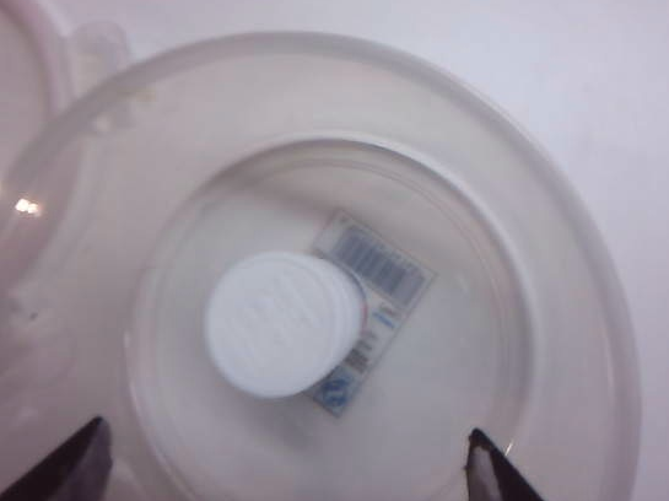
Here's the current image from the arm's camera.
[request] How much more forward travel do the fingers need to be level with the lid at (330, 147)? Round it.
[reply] Something like 12 cm.
